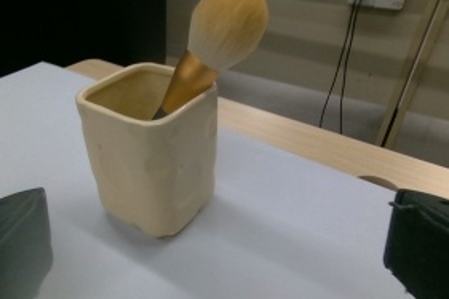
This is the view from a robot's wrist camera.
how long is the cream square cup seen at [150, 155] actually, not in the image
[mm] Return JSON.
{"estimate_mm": 135}

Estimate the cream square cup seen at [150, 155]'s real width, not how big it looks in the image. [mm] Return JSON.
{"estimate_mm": 95}

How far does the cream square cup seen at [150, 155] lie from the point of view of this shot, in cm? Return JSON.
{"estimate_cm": 22.3}

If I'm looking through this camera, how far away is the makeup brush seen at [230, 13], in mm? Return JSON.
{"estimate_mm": 204}

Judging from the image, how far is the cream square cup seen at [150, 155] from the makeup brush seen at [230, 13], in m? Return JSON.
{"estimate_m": 0.098}

